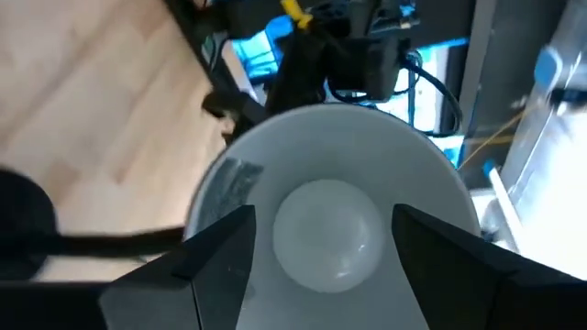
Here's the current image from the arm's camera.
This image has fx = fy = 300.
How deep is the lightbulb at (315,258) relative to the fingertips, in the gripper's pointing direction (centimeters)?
4.4

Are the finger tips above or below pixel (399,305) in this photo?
Above.

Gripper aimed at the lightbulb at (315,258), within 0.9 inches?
No.

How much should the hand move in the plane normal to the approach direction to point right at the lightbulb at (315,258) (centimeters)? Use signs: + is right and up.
-0.1, -5.2

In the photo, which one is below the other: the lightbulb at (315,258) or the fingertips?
The lightbulb at (315,258).

